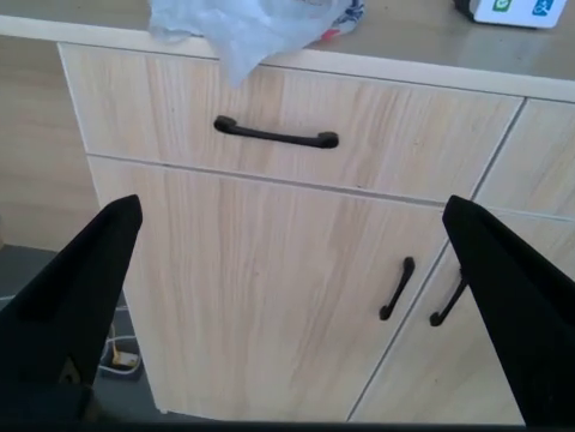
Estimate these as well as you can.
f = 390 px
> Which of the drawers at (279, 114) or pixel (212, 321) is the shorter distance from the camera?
drawers at (279, 114)
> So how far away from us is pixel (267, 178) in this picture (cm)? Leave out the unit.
44.8
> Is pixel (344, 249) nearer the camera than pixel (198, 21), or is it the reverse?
pixel (198, 21)
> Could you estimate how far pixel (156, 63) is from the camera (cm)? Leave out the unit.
37.3
